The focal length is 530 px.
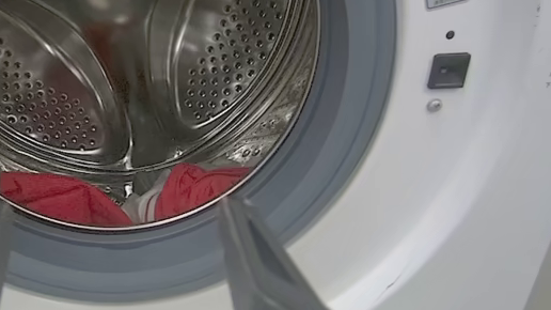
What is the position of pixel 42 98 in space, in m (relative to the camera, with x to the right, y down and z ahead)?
(-0.314, -0.079, 0.677)

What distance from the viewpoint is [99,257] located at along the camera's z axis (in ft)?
1.299

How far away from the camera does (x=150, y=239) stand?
434 millimetres

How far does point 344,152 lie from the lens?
1.232 feet

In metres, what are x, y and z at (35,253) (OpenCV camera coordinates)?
(-0.175, 0.074, 0.362)

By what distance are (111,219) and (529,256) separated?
1.147 feet

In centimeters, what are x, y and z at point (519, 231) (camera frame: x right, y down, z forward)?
(16.4, 5.4, 42.2)

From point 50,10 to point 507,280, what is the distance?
0.548 meters

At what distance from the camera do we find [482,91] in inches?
14.95

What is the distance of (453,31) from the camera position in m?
0.360

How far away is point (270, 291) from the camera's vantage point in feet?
0.273

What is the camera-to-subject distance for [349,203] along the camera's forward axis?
40.1 centimetres

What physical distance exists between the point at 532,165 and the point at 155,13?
1.488 feet

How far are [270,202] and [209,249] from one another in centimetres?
5.6

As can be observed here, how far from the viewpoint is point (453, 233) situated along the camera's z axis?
15.98 inches

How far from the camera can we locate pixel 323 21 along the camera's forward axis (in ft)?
1.248

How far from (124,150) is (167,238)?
0.348m

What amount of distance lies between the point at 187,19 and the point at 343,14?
0.386 m
